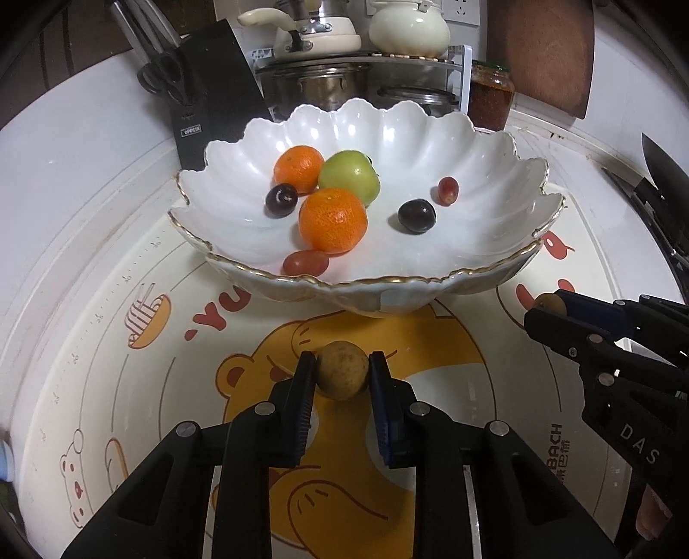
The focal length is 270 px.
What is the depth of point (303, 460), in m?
0.110
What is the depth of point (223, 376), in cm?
13.9
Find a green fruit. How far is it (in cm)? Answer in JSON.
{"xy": [350, 176], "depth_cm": 17.9}
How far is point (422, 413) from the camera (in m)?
0.074
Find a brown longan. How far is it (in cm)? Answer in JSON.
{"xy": [342, 370], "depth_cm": 10.5}
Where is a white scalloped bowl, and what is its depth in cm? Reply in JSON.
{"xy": [495, 151], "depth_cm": 19.4}
